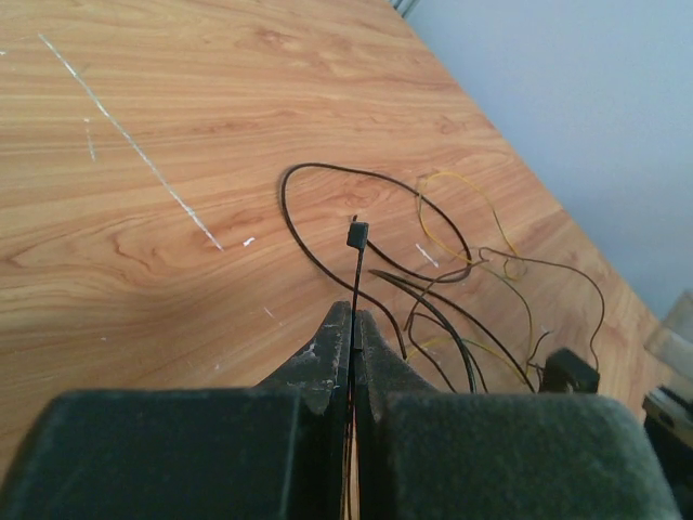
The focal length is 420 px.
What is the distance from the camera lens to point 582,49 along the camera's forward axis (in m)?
0.610

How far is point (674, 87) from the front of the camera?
559 mm

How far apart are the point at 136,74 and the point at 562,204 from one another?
62.7cm

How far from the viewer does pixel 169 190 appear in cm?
23.8

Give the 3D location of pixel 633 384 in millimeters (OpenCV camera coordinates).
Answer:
(293, 125, 436)

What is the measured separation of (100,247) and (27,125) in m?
0.078

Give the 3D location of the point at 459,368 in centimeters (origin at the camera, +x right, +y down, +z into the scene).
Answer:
(7.4, 7.3, 29.4)

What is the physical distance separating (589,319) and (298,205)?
1.172 feet

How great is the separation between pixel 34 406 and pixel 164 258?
85 mm

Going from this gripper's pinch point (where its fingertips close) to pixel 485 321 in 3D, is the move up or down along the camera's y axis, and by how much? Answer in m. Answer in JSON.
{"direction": "down", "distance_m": 0.028}

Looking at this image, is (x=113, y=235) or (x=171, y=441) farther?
(x=113, y=235)

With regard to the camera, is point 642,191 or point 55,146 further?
point 642,191

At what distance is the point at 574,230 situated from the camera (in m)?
0.597

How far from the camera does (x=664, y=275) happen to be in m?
0.623

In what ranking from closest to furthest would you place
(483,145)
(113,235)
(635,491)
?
1. (635,491)
2. (113,235)
3. (483,145)

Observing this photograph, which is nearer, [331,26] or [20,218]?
[20,218]

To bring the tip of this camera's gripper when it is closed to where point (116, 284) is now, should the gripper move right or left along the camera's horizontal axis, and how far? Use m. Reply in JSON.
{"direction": "left", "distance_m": 0.107}

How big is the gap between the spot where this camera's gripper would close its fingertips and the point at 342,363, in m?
0.055

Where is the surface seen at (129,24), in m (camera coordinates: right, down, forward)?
(-0.159, -0.170, 0.296)

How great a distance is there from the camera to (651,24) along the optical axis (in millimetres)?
557

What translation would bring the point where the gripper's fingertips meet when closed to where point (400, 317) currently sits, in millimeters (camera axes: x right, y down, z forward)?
(33, 18, 138)

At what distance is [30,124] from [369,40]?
444 millimetres

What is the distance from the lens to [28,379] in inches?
6.08

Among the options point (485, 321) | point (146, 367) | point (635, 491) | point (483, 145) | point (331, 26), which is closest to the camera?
point (635, 491)

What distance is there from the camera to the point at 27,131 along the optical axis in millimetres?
208

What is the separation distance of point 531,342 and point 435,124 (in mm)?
289

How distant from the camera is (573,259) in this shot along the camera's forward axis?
532mm
